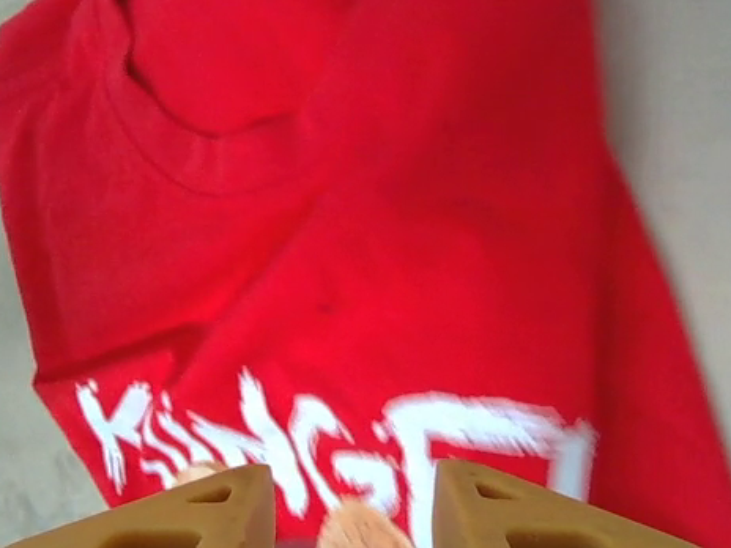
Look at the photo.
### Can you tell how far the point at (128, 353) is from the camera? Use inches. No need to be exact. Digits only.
10

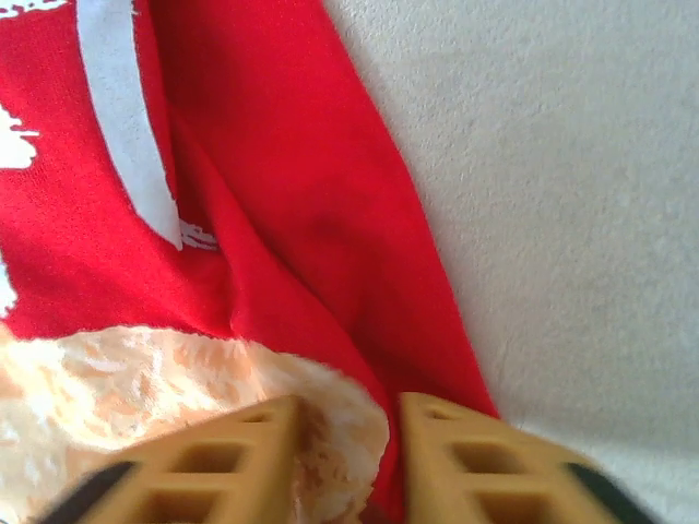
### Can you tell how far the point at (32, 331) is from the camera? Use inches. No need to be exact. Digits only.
5

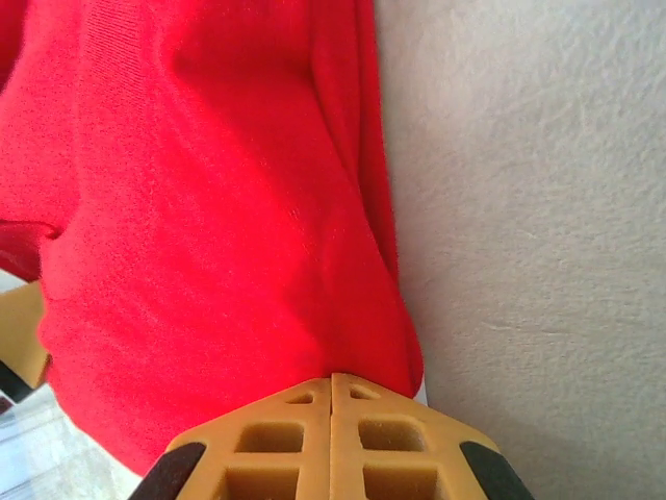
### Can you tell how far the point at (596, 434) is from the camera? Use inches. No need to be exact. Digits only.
3

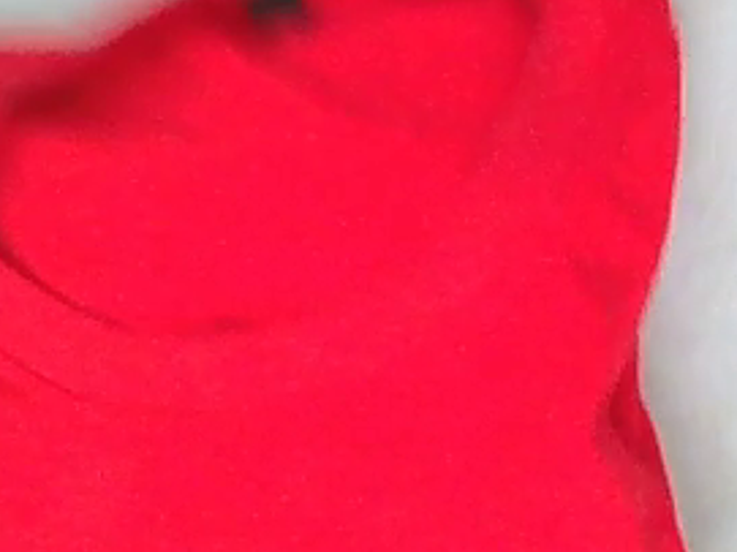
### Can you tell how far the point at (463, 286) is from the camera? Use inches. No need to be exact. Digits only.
9

